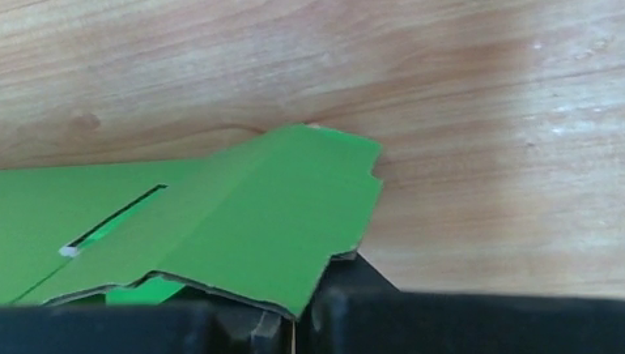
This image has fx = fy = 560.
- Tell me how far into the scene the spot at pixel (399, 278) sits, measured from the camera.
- I'd estimate 0.153 m.
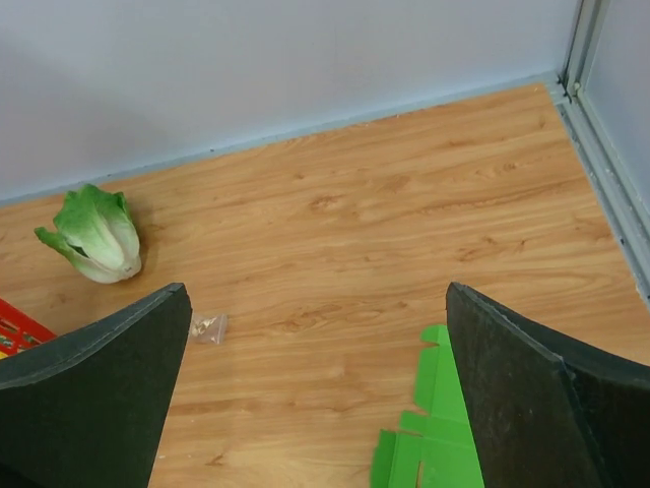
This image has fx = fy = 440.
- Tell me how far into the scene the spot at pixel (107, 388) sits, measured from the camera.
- I'd estimate 0.091 m.
